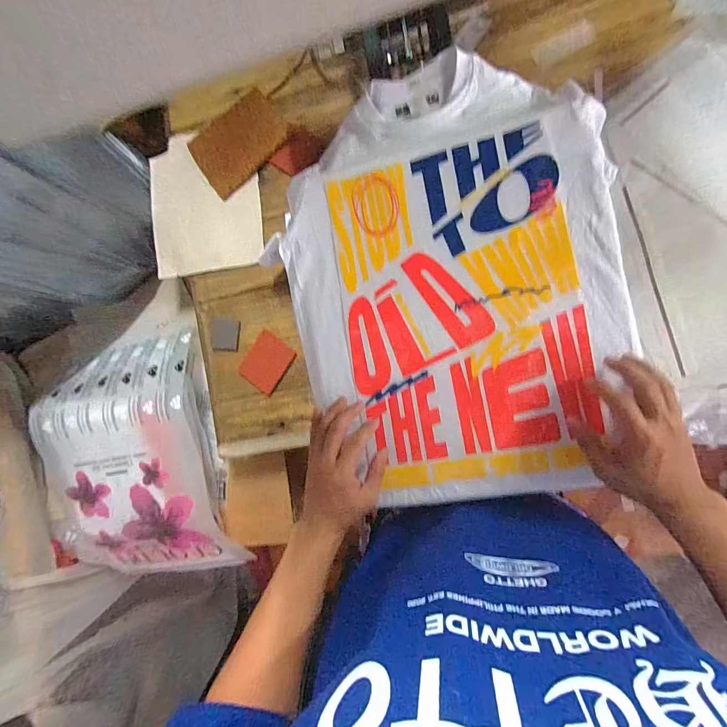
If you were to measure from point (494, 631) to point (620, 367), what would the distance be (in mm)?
291

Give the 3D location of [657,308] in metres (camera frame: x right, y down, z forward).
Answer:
(0.434, -0.081, 0.534)

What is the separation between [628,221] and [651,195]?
4.8cm

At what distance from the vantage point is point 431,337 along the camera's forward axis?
46.3 cm

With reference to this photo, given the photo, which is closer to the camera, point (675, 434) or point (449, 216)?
point (675, 434)

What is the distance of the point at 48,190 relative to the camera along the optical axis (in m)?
0.538

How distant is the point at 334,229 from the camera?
0.488 meters

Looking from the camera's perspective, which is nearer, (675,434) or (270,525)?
(675,434)

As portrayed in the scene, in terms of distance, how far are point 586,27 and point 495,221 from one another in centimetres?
41.9

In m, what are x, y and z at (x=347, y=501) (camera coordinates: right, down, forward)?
(-0.019, 0.156, 0.410)

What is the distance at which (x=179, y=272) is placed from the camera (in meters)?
0.679

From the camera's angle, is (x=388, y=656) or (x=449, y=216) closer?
(x=388, y=656)

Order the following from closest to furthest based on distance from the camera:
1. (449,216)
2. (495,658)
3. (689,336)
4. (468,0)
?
(495,658), (449,216), (689,336), (468,0)

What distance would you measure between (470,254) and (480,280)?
0.036 meters

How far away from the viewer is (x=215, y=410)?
2.228ft

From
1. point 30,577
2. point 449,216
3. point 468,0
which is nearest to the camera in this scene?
point 449,216

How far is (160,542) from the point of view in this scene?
75.5cm

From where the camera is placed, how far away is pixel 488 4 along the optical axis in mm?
594

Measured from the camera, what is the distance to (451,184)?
1.513 ft

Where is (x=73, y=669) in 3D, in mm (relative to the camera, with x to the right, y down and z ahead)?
(-633, 670, 792)

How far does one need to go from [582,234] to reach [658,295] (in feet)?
0.681

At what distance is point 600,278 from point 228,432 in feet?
2.049

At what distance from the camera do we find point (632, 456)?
14.46 inches
